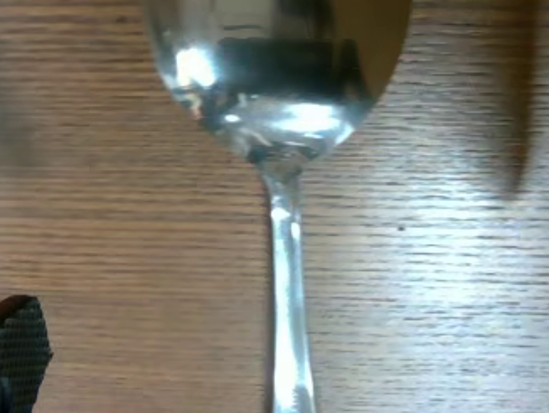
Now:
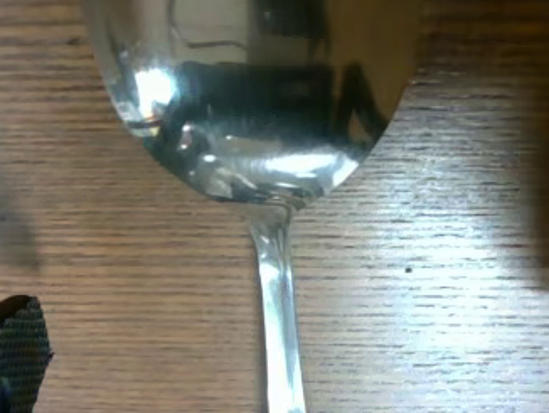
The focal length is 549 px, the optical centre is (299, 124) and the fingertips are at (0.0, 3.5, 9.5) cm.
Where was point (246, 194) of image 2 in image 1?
[261, 152]
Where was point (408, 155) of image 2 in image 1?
[402, 124]
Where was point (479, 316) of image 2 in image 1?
[462, 272]
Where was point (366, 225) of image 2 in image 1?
[364, 186]
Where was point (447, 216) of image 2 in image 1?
[434, 180]
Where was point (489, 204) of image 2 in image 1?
[471, 170]
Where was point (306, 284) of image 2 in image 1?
[310, 240]
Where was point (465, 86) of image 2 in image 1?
[451, 65]
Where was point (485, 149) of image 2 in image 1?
[468, 120]
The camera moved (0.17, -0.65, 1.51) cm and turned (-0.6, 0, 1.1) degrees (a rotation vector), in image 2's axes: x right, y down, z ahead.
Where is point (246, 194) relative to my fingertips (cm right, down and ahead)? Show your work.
Same point in image 1: (261, 152)
Lens distortion: small
Corrected for the turn = (261, 152) rotated by (0.6, 0, -1.1) degrees = (262, 147)
Disparity in y = 147 - 194 = -47 px
Pixels from centre = 147 - 124 = 23 px
Depth = (focal length · move down - pixels from centre · move ahead) / disparity = (549 · (-0.65) - 23 · 1.51) / (-47) = (-356.85 - 34.73) / (-47) = -391.58 / (-47) = 8.3 cm
Right of the camera = (x - centre x) · depth / focal length = (246 - 299) · 8.3 / 549 = -0.8 cm
Down from the camera = (y - centre y) · depth / focal length = (194 - 124) · 8.3 / 549 = 1.1 cm
From the fingertips = (right, down, depth) - fingertips = (-0.8, 1.1, 8.3) - (0.0, 3.5, 9.5) = (-0.8, -2.4, -1.2) cm
Is that point where the fingertips would close? no
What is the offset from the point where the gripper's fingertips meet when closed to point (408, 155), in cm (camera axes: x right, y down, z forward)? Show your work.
Same point in image 1: (402, 124)
Lens distortion: small
Corrected for the turn = (402, 124) rotated by (0.6, 0, -1.1) degrees = (402, 116)
Disparity in y = 116 - 155 = -39 px
Pixels from centre = 116 - 124 = -8 px
Depth = (focal length · move down - pixels from centre · move ahead) / disparity = (549 · (-0.65) - (-8) · 1.51) / (-39) = (-356.85 - (-12.08)) / (-39) = -344.77 / (-39) = 8.8 cm
Right of the camera = (x - centre x) · depth / focal length = (408 - 299) · 8.8 / 549 = 1.7 cm
Down from the camera = (y - centre y) · depth / focal length = (155 - 124) · 8.8 / 549 = 0.5 cm
From the fingertips = (right, down, depth) - fingertips = (1.7, 0.5, 8.8) - (0.0, 3.5, 9.5) = (1.7, -3.0, -0.7) cm
Is that point where the fingertips would close? no
